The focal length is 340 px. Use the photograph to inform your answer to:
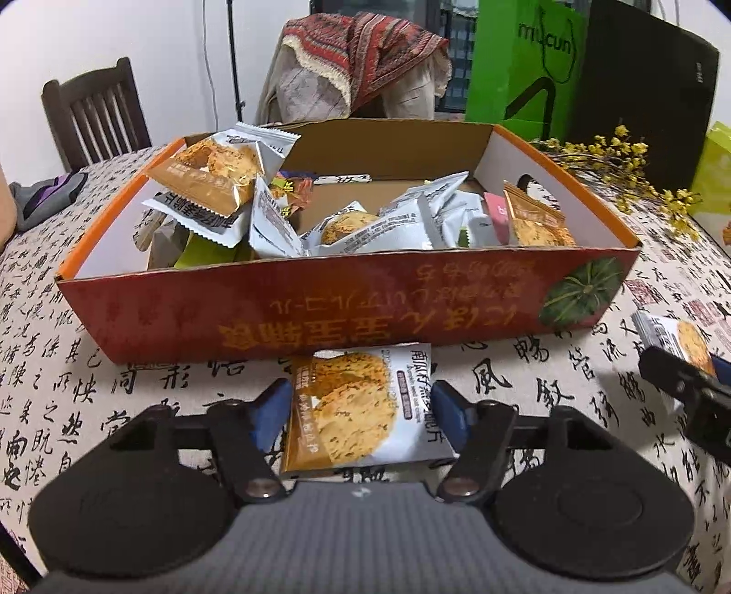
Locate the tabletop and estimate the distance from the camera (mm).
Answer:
(92, 389), 157 mm

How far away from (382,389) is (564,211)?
19.1 centimetres

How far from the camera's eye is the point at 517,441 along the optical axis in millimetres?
90

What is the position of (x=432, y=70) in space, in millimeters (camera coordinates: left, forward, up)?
(-232, 945, 787)

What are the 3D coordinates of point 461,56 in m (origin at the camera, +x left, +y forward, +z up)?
(-0.810, 2.204, 2.041)

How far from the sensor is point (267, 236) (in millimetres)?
138

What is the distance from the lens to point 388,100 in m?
0.987

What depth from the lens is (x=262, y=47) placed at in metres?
1.255

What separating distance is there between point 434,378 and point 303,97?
976mm

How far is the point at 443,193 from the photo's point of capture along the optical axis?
0.829ft

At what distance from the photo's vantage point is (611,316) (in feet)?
0.681

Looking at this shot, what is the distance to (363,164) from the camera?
32.8 cm

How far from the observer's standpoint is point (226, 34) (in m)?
1.166

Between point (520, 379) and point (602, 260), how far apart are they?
3.15 inches

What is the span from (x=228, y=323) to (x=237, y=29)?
5.656 feet

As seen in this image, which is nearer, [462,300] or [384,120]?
[462,300]

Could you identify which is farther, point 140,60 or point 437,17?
point 437,17

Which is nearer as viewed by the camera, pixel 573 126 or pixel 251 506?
pixel 251 506
